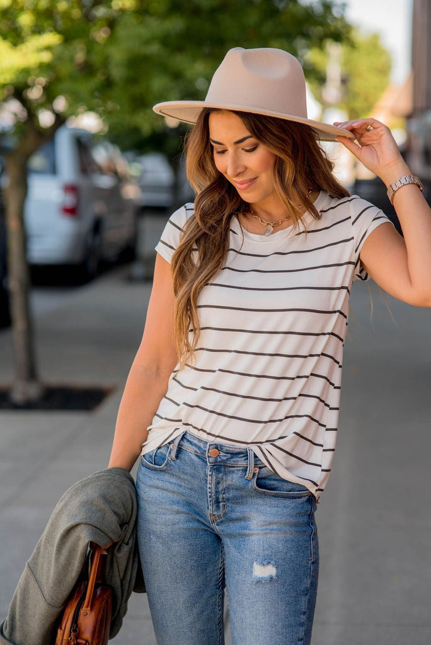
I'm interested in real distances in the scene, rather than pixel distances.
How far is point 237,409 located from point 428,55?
38436 mm

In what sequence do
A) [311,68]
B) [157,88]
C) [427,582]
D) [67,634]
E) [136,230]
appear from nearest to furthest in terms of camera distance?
[67,634], [427,582], [157,88], [311,68], [136,230]

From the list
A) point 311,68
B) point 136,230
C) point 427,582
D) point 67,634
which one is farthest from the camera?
point 136,230

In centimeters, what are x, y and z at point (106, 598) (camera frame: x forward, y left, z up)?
(357, 25, -63)

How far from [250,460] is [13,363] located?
9826 mm

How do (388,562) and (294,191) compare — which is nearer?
(294,191)

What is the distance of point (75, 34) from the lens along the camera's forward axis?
984cm

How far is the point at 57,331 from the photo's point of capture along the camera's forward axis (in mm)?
15283

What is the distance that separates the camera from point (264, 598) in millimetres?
3416

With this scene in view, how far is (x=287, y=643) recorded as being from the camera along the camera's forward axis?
11.2ft

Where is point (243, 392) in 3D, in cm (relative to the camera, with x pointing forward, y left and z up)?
(356, -6, -16)

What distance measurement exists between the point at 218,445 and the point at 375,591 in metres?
2.77

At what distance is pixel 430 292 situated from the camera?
11.7ft

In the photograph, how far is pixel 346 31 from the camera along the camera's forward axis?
439 inches

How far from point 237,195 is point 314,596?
105 cm

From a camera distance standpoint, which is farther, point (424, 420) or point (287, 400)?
point (424, 420)

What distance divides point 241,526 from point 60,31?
22.6 feet

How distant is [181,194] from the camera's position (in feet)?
97.7

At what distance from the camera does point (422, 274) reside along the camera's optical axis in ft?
11.6

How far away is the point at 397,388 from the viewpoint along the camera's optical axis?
1148cm

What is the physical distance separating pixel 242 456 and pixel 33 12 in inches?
263

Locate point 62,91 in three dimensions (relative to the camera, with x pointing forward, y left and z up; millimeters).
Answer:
(9803, 959, 1453)

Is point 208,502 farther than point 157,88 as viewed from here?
No
